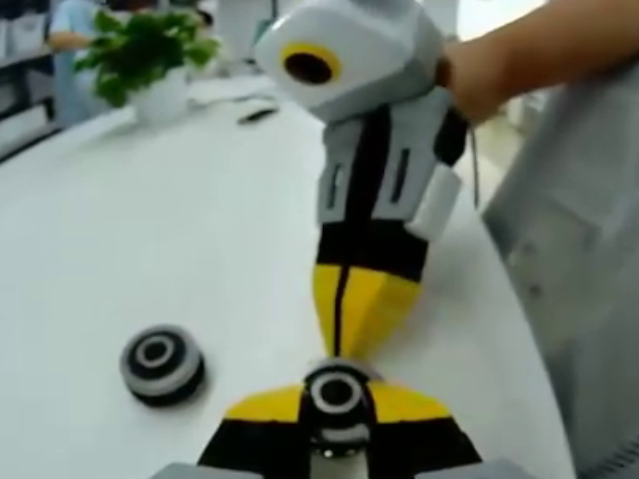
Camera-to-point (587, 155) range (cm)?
18.5 centimeters.
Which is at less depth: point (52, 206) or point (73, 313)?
Point (73, 313).
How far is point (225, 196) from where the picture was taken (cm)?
32.9 centimeters.
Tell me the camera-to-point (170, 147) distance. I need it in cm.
50.7 centimeters.
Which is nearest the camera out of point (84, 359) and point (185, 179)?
Point (84, 359).
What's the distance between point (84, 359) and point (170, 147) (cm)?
43.2 centimeters.
